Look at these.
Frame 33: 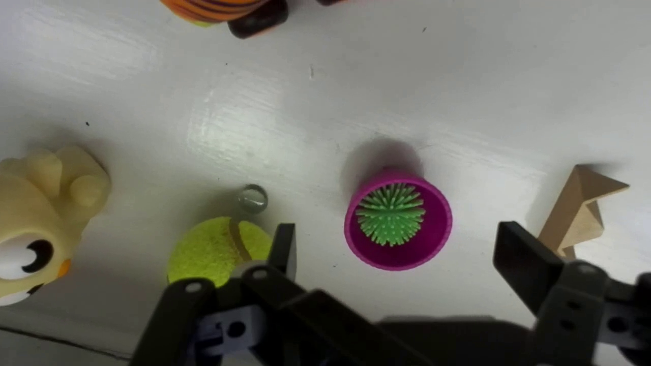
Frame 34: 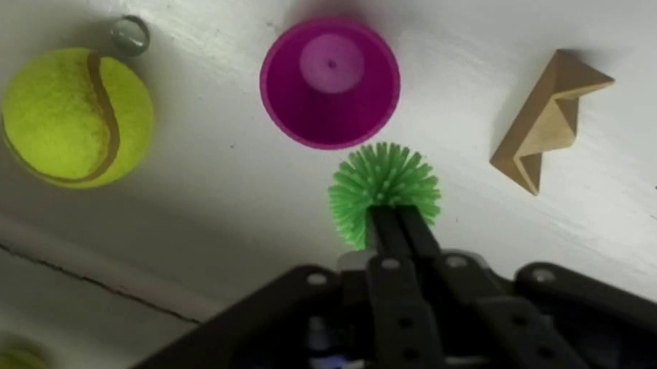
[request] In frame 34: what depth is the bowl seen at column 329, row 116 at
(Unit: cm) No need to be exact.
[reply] 24 centimeters
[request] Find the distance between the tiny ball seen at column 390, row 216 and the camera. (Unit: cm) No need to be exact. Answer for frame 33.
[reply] 22 centimeters
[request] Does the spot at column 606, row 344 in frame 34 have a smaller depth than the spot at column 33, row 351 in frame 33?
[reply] yep
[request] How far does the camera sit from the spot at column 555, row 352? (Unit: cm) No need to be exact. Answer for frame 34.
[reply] 9 centimeters
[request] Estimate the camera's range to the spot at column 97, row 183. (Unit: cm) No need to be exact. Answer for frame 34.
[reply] 23 centimeters
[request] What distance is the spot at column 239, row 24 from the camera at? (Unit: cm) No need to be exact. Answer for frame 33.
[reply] 16 centimeters
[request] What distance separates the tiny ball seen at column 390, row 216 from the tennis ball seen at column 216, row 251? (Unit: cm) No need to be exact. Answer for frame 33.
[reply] 10 centimeters
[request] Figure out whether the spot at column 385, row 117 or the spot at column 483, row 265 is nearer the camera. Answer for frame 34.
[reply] the spot at column 483, row 265
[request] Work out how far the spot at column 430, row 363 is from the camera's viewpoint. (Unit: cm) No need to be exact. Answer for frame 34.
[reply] 9 centimeters
